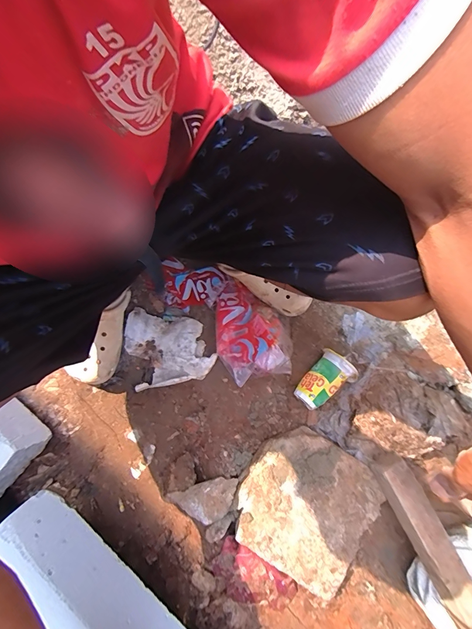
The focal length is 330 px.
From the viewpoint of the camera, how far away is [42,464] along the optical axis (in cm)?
56.4

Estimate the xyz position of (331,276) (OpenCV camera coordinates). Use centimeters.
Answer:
(7.8, -3.1, 27.1)

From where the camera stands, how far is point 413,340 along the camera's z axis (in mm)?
601

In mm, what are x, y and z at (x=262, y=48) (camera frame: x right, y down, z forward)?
(13, -128, 161)

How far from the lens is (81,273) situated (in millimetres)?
309

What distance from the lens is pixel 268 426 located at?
1.872ft

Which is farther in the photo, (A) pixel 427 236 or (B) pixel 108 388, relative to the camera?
(B) pixel 108 388

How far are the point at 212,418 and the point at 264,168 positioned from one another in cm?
42.6

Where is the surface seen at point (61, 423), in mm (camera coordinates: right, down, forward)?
(-300, 187, 572)

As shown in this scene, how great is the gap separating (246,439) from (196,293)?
275 millimetres

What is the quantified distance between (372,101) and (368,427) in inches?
19.45

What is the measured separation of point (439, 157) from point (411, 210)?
1.74 inches

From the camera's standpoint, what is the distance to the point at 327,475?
19.66 inches

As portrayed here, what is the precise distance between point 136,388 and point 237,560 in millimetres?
312

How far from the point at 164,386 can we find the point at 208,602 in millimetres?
336

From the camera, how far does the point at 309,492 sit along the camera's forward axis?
503 millimetres

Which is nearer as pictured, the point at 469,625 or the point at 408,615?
the point at 469,625

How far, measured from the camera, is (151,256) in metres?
0.40

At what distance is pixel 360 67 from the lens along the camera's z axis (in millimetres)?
142

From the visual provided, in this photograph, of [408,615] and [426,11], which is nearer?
[426,11]

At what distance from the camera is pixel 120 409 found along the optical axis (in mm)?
594

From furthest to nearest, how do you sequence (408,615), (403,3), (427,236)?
(408,615) → (427,236) → (403,3)

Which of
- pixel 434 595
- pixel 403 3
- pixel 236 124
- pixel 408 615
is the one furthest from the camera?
pixel 408 615
